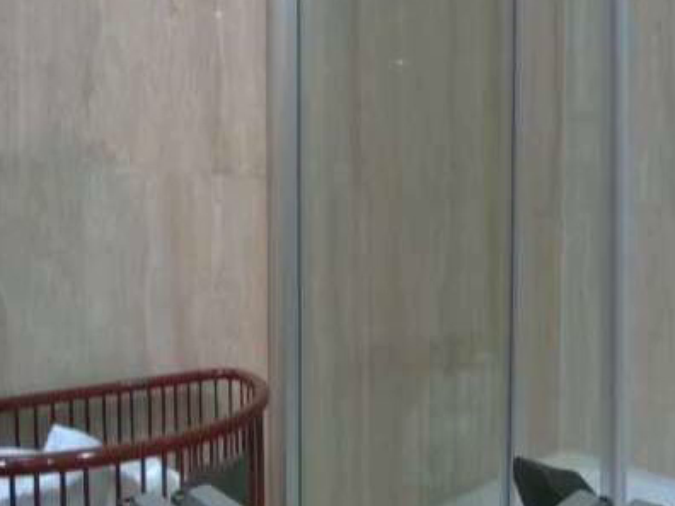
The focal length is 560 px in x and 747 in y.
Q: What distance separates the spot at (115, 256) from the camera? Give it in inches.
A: It's 27.6 in away.
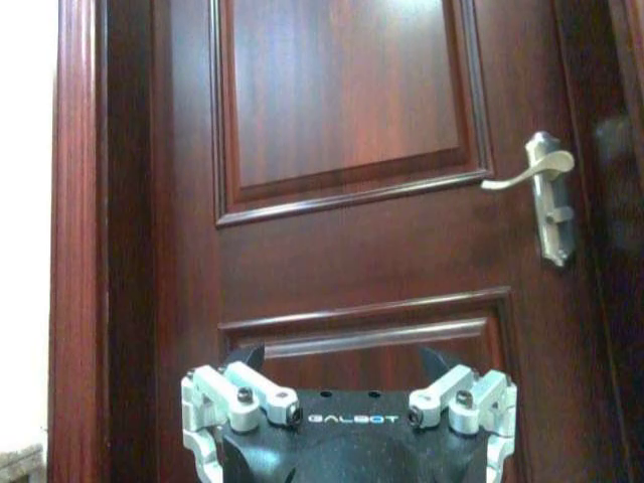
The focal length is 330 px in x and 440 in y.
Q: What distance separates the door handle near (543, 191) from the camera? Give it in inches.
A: It's 18.6 in away.
